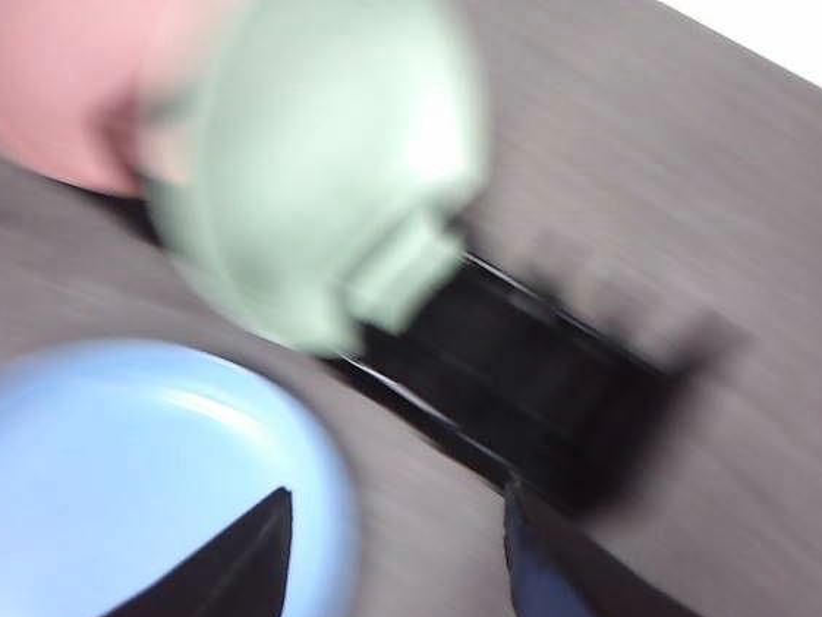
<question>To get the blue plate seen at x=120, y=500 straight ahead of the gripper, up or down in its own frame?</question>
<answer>It's down in the gripper's frame.</answer>
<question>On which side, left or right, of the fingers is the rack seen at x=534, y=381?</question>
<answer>Right.</answer>
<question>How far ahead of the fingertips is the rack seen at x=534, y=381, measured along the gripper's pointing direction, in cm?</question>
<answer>It's 22.8 centimeters.</answer>
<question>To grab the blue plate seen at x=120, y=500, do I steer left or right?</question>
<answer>Left, judging by the image.</answer>
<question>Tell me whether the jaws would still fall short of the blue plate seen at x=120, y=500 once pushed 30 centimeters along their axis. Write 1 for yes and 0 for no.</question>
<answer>0</answer>
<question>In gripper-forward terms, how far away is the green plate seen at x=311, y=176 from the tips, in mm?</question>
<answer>253 millimeters more.</answer>
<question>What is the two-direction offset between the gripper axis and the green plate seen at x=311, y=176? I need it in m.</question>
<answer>It's 0.045 meters left and 0.031 meters up.</answer>
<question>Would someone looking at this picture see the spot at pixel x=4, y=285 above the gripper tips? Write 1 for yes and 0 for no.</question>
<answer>1.</answer>
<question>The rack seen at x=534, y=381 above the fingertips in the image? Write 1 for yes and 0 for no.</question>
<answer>1.</answer>
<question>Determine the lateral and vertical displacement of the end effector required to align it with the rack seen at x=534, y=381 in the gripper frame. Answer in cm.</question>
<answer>It's 7.5 centimeters right and 7.6 centimeters down in the gripper's frame.</answer>
